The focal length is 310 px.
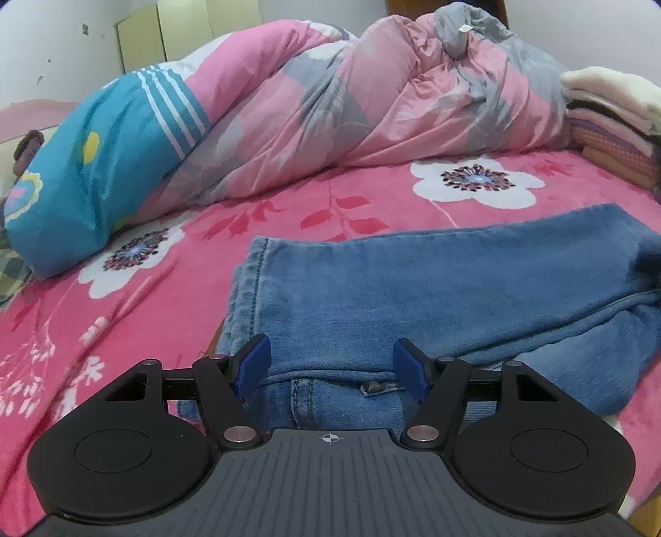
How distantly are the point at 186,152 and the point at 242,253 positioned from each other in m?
0.25

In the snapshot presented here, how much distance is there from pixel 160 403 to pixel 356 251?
0.20 meters

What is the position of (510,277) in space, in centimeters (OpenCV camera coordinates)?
(14.3, 0.4, 21.9)

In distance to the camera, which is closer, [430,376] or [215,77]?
[430,376]

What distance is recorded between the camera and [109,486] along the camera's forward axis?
3.6cm

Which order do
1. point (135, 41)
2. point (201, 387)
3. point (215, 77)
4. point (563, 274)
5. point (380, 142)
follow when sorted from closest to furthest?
point (201, 387) → point (563, 274) → point (215, 77) → point (380, 142) → point (135, 41)

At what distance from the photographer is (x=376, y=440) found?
60 millimetres

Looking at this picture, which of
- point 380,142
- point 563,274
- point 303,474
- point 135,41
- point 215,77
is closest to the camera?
point 303,474

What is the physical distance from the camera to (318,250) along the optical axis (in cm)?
25.0

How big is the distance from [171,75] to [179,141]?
15.5cm

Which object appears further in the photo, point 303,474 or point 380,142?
point 380,142

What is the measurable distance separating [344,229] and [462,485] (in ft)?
1.13

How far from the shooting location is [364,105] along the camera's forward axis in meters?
0.51

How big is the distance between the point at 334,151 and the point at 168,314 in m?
0.40

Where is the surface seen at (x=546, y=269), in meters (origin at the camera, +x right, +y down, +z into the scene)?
(0.187, -0.003, 0.223)

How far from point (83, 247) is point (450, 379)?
23.40 inches

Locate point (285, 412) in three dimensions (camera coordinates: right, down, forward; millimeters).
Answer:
(-23, 69, 140)

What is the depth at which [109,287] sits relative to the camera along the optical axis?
35.2 cm

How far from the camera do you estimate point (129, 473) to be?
41mm

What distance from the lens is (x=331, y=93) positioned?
0.48 m

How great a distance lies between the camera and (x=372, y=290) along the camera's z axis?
0.699 feet

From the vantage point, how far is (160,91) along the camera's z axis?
0.41 m

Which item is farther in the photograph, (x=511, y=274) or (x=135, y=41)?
(x=135, y=41)
